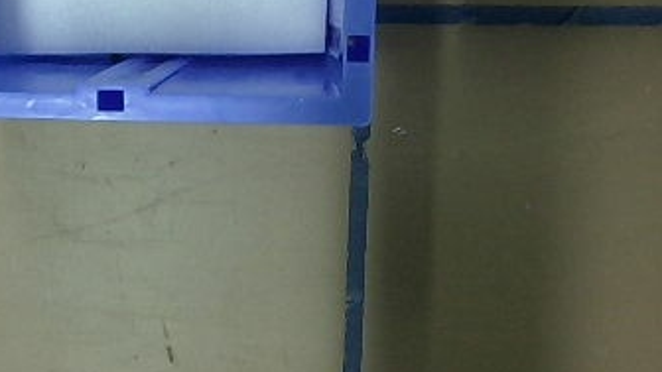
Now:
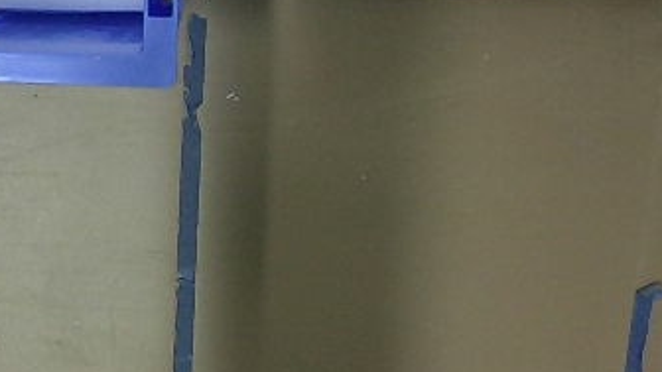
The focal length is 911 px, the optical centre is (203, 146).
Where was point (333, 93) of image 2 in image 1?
[496, 126]
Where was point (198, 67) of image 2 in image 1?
hidden
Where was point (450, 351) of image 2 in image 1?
out of view
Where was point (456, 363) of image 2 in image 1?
out of view
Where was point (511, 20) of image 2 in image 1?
out of view
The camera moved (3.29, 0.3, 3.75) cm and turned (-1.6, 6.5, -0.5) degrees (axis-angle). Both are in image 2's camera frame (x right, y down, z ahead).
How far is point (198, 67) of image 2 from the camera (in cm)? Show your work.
Match in image 1: hidden, so can't triangulate
Depth ~ 44.7 cm
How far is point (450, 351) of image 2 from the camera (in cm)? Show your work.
Match in image 1: out of view, so can't triangulate
Depth ~ 47.4 cm
